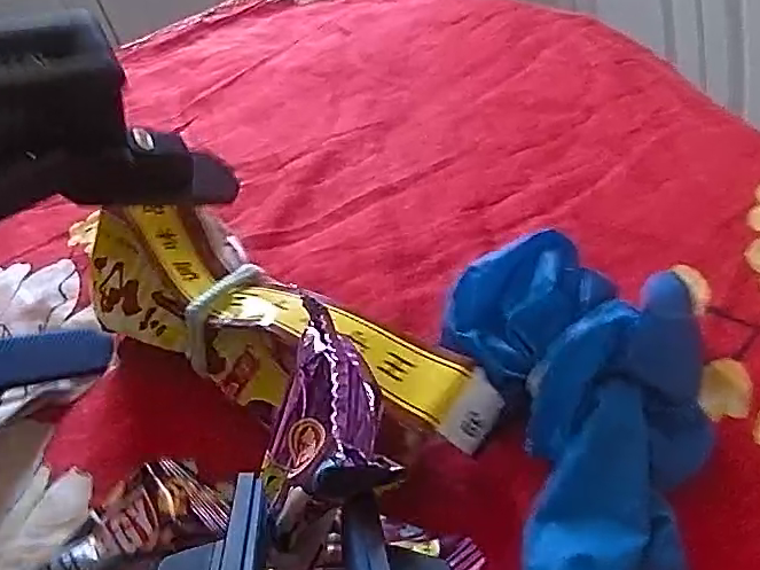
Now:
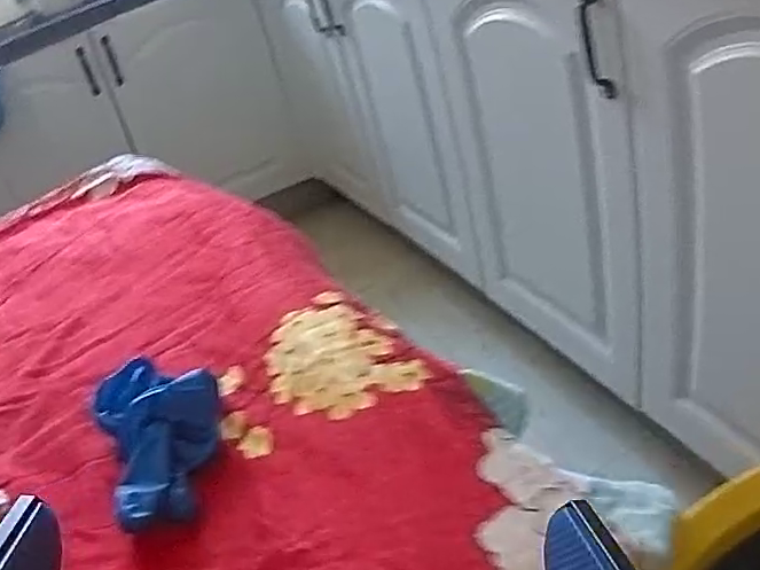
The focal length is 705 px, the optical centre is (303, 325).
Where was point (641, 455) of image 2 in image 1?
out of view
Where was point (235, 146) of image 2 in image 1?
out of view
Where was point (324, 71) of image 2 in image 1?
out of view
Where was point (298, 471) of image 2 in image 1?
out of view
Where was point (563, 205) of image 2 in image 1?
out of view
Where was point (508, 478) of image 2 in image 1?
out of view
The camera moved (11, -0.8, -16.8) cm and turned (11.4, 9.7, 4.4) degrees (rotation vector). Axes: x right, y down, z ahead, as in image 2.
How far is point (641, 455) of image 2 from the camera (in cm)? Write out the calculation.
In image 1: out of view, so can't triangulate
Estimated depth ≈ 88.4 cm
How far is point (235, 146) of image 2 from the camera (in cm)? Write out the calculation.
In image 1: out of view, so can't triangulate
Estimated depth ≈ 176.2 cm
